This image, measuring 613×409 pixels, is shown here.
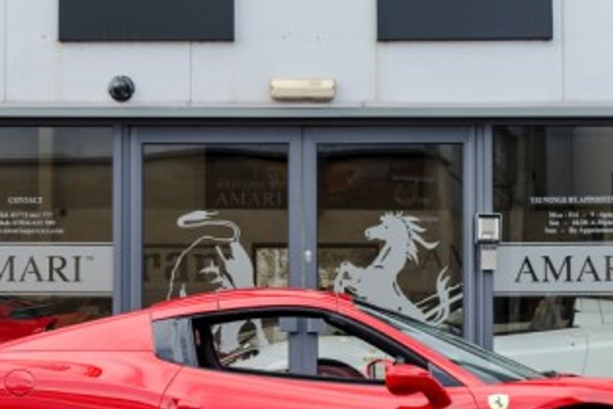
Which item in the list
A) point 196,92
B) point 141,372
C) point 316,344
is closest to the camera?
point 141,372

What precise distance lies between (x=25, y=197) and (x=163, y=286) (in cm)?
116

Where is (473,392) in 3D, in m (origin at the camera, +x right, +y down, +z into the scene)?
(0.77, 0.86, 7.76)

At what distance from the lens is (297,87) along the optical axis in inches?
461

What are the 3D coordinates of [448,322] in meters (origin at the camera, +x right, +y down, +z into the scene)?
(1.00, 0.83, 11.91)

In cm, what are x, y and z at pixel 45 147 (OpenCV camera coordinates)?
(-184, -40, 1194)

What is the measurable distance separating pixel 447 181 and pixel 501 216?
45 centimetres

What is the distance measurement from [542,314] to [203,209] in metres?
2.49

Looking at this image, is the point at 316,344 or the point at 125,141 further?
the point at 125,141

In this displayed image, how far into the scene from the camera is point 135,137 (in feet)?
39.1

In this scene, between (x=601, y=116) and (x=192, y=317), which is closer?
(x=192, y=317)

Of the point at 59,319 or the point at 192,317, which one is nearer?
the point at 192,317

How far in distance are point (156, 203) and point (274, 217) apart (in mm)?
837

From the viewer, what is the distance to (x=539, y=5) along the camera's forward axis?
1182cm

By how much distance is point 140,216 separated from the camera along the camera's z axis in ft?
39.0

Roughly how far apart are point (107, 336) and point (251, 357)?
762 millimetres

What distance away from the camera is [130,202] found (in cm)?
1186

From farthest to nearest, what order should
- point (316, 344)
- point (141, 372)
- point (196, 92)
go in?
point (196, 92)
point (316, 344)
point (141, 372)

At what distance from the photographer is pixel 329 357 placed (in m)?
10.5

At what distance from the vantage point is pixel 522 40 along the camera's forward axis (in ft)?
38.9

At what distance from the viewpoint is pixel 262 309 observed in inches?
320

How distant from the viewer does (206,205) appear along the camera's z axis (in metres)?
11.9

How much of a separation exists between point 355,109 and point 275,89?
58 centimetres
